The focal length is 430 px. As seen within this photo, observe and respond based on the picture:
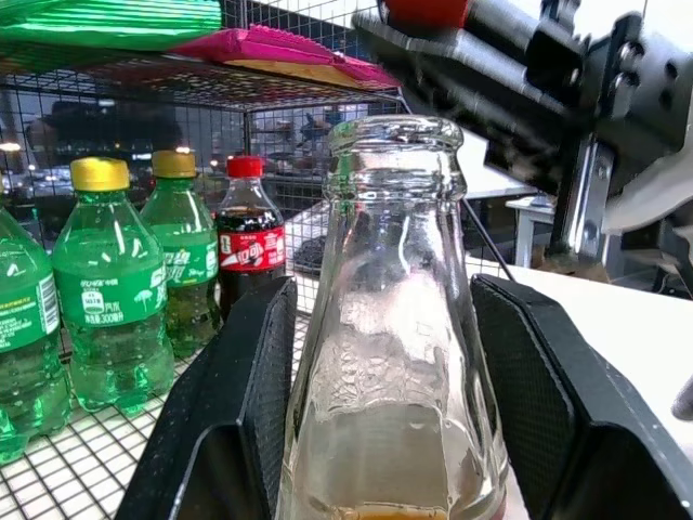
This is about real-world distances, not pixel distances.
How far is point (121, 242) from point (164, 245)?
6.0 cm

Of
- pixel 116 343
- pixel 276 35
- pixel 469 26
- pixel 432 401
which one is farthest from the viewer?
pixel 116 343

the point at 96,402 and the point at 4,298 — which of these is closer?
the point at 4,298

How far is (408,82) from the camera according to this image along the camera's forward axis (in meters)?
0.123

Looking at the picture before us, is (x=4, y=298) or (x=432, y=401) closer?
(x=432, y=401)

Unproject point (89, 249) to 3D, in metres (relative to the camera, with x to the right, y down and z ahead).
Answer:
(-0.152, -0.007, 0.248)

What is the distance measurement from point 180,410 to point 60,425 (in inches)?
10.54

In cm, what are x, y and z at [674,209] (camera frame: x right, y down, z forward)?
(11.0, -1.7, 14.2)

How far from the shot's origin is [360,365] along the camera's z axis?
0.283 feet

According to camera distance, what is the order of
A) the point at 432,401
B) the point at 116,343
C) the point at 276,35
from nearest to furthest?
the point at 432,401
the point at 276,35
the point at 116,343

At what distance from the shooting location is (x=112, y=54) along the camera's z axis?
0.178 meters

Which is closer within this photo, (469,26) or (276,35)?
(469,26)

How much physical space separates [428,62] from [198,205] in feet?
0.859

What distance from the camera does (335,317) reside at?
0.091m

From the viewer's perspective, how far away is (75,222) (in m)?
0.251

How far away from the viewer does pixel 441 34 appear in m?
0.110

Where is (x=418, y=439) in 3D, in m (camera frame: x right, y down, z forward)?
(0.014, 0.035, 0.082)

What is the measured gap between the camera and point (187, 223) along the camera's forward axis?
12.81 inches

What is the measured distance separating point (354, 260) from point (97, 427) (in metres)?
0.265

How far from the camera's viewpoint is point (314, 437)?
0.085 m

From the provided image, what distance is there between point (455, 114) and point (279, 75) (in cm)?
15.3

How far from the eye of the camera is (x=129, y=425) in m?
0.275
